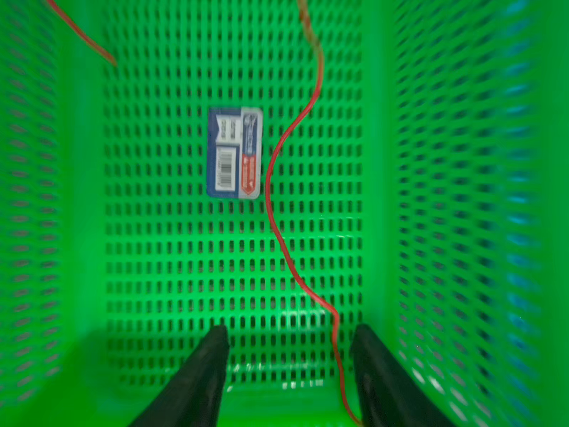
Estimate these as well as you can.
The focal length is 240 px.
Operator: What lateral offset do the fingertips have to make up to be aligned with the small label sticker at pixel column 235, row 125? Reply in plain English.
Robot: Lining my fingers up with the small label sticker at pixel column 235, row 125 takes a sideways move of 32 mm left.
Operator: What's the distance between the gripper's fingertips and the green basket at pixel column 446, row 194? Reply in plain English.
Robot: The green basket at pixel column 446, row 194 is located 96 mm from the end effector's fingertips.
Operator: Tell me the distance from the camera to the small label sticker at pixel column 235, row 125. Reply in plain English.
Robot: Seen from the camera, the small label sticker at pixel column 235, row 125 lies at a depth of 151 mm.
Operator: Per the end effector's camera, does it need to go up or down to point at the small label sticker at pixel column 235, row 125? Reply in plain English.
Robot: As shown by the wrist cam, the gripper reaches the small label sticker at pixel column 235, row 125 in aim by moving up.
